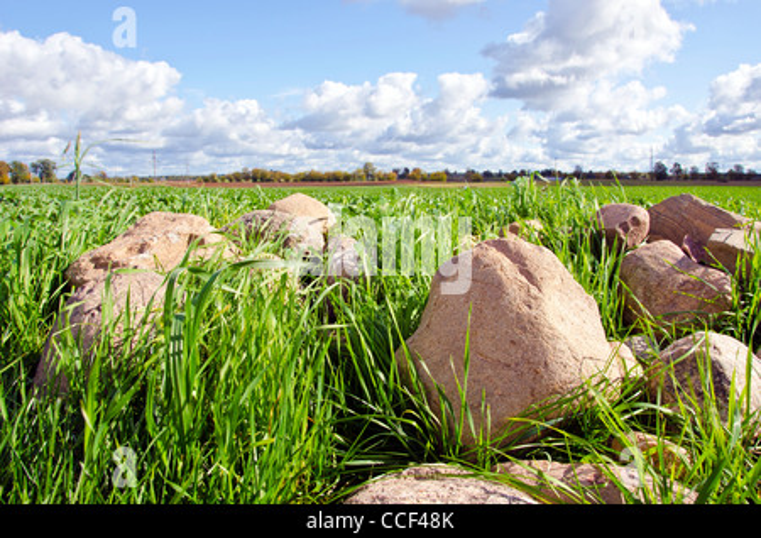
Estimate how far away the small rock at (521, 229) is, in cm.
402.0
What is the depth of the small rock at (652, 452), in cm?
197.0
